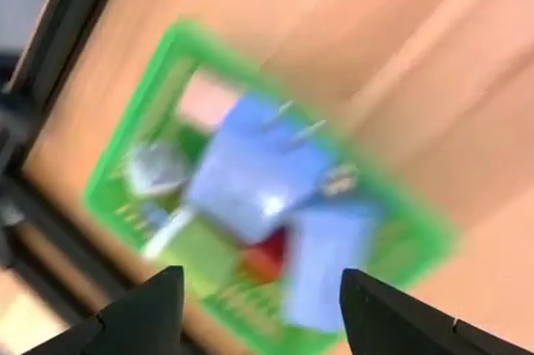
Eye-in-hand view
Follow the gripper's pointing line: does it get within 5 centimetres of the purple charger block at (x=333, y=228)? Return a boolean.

True

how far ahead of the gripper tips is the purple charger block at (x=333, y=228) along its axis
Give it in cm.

4.6 centimetres.

